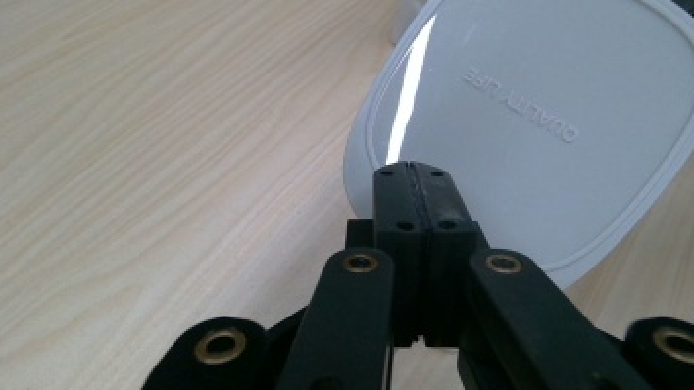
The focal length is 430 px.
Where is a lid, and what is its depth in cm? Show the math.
Pixel: (545, 87)
Opposite edges: (396, 48), (668, 184)
Apparent size = √((668 − 396)² + (184 − 48)²) = 304 px
True size ≈ 7.1 cm
Depth = focal length × true size / apparent size = 430 × 7.1 / 304 = 10.0 cm
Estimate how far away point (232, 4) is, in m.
0.33
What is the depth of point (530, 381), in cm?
5.3
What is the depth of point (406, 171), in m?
0.10
